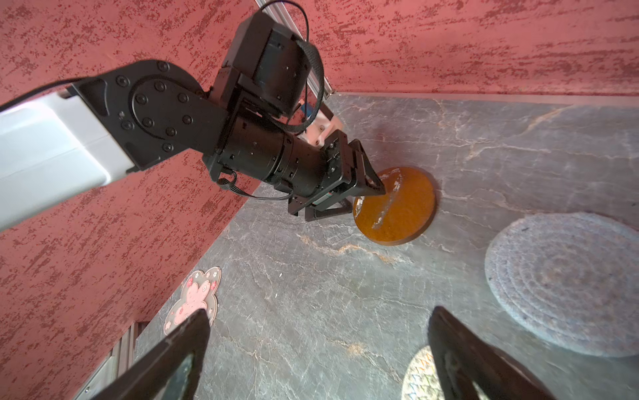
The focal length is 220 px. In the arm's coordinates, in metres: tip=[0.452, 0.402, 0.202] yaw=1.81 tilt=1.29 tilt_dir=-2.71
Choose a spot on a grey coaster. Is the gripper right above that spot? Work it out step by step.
Grey coaster: pixel (562, 261)
Spot straight below the gripper: (420, 374)
Offset right in the picture: about 0.137 m
Offset up in the picture: about 0.060 m
Picture right, in the arm's axes = (cos(yaw), sin(yaw)) = (cos(1.81), sin(1.81)) = (-0.237, 0.972)
Picture up, in the arm's axes = (-sin(yaw), cos(yaw)) = (-0.972, -0.237)
Move = offset right * picture right + offset up * picture up = 0.137 * (-0.237, 0.972) + 0.060 * (-0.972, -0.237) = (-0.091, 0.119) m
New position = tip + move = (0.452, 0.402) + (-0.091, 0.119) = (0.361, 0.521) m
Length of the move = sqrt((-0.091)^2 + 0.119^2) = 0.150 m
Lined up (within 0.02 m)? 0.150 >= 0.02, so no
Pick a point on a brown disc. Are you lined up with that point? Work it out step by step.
Brown disc: pixel (393, 217)
Spot straight below the gripper: (420, 374)
Offset right in the picture: about 0.019 m (measured parallel to the ground, though from here the point appears left of the landing spot)
Offset up in the picture: about 0.150 m
Picture right, in the arm's axes = (cos(yaw), sin(yaw)) = (cos(1.81), sin(1.81)) = (-0.237, 0.972)
Picture up, in the arm's axes = (-sin(yaw), cos(yaw)) = (-0.972, -0.237)
Move = offset right * picture right + offset up * picture up = 0.019 * (-0.237, 0.972) + 0.150 * (-0.972, -0.237) = (-0.150, -0.017) m
New position = tip + move = (0.452, 0.402) + (-0.150, -0.017) = (0.302, 0.385) m
Length of the move = sqrt((-0.150)^2 + (-0.017)^2) = 0.151 m
Lined up (within 0.02 m)? 0.151 >= 0.02, so no
